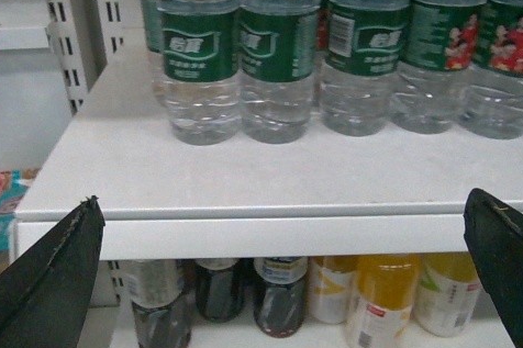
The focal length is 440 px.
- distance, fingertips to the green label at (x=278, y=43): 9.7 inches
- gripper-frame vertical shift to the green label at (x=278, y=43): 1.9 inches down
